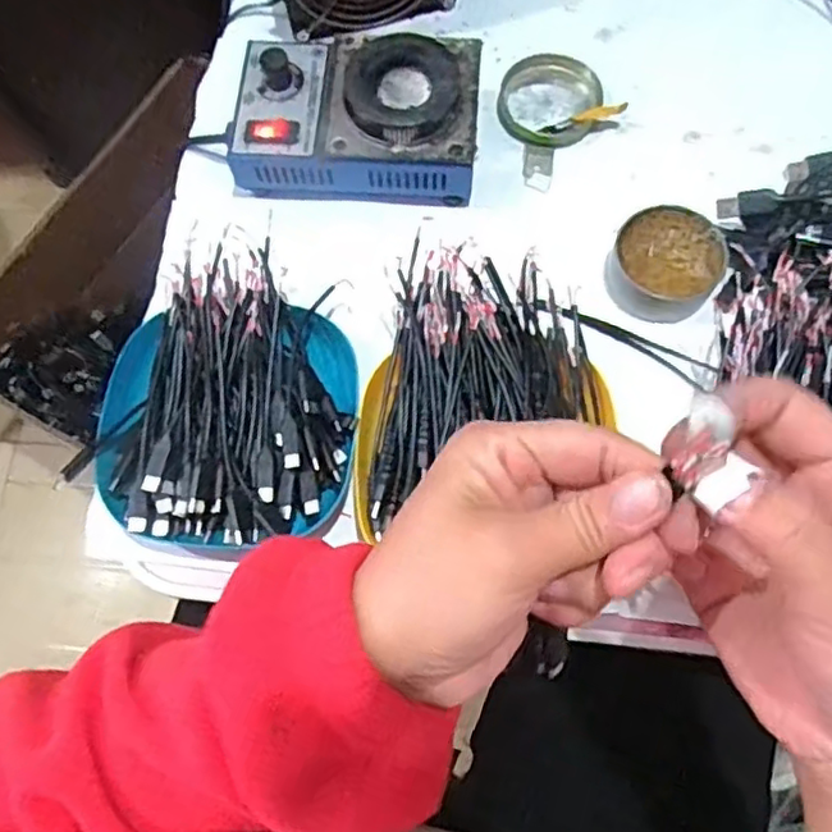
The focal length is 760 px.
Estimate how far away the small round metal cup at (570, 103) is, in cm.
49.8
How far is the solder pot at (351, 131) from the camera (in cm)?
47.5
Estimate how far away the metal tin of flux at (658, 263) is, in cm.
45.2
